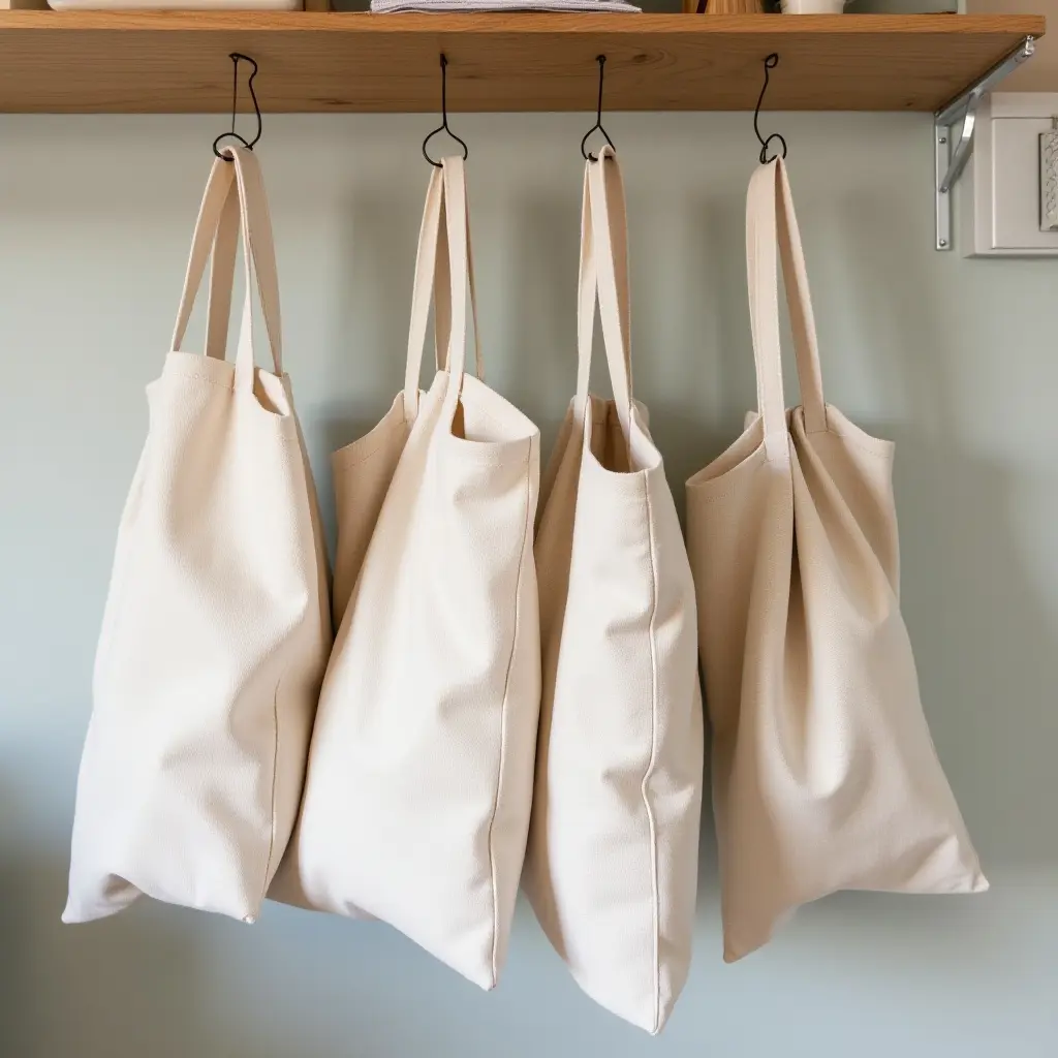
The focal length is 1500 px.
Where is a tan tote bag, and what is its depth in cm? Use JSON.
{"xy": [614, 674], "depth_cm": 106.2}
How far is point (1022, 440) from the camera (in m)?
1.277
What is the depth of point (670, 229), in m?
1.260
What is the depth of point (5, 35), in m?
1.099
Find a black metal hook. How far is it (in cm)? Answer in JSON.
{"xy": [443, 120], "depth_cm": 120.3}
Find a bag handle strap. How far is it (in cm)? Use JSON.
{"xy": [765, 306], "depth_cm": 115.2}
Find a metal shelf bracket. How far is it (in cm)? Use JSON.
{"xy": [965, 134], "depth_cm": 121.4}
